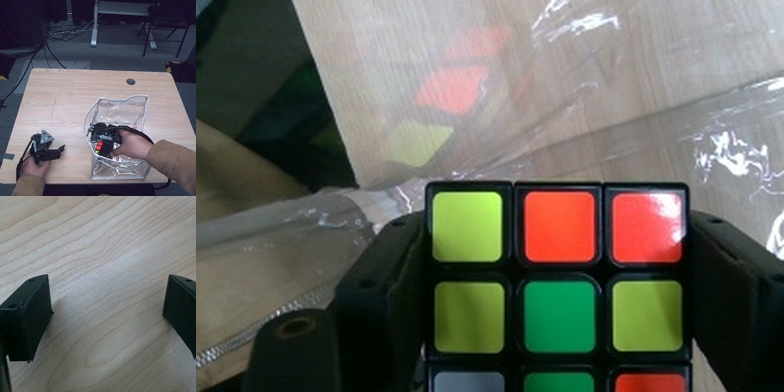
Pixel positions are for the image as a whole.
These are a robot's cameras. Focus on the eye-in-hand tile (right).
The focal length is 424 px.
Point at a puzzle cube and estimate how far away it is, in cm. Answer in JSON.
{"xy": [557, 310], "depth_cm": 8.7}
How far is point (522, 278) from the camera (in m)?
0.089
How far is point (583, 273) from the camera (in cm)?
8.9
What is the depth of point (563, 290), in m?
0.088
